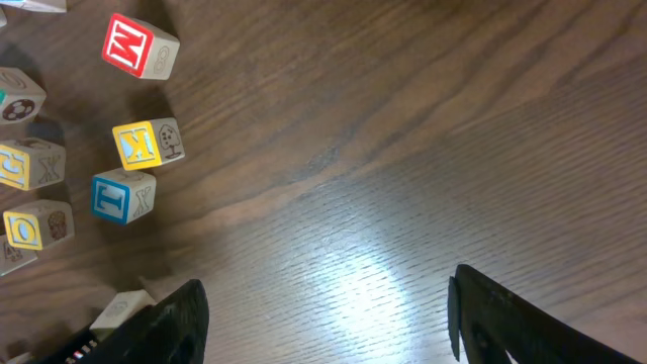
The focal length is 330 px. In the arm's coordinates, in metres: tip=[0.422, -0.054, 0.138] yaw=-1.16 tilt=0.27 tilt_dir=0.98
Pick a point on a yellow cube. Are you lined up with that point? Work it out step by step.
Yellow cube: pixel (147, 140)
Going straight down, the gripper lands at: (351, 188)
Gap right in the picture ≈ -0.134 m
Gap up in the picture ≈ 0.035 m
Picture right, in the arm's axes = (cos(yaw), sin(yaw)) = (cos(-1.16), sin(-1.16)) = (0.399, -0.917)
Picture up, in the arm's axes = (-sin(yaw), cos(yaw)) = (0.917, 0.399)
Move = gap right × picture right + gap up × picture up = -0.134 × (0.399, -0.917) + 0.035 × (0.917, 0.399) = (-0.021, 0.137) m
Goal = tip + move = (0.422, -0.054) + (-0.021, 0.137) = (0.401, 0.083) m
Length of the move = √((-0.021)² + 0.137²) = 0.139 m
Lined up (within 0.02 m)? 0.139 ≥ 0.02, so no
